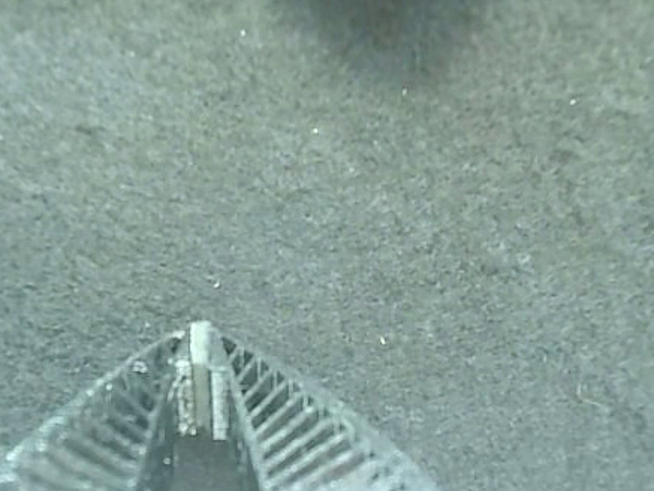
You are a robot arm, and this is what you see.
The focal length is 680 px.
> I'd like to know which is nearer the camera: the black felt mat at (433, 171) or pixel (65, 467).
pixel (65, 467)
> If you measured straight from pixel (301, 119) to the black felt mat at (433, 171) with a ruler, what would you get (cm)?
2.8
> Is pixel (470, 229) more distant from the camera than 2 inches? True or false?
True
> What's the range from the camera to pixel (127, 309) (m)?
0.130
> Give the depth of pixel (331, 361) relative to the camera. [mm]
134
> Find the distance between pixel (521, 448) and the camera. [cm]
13.8
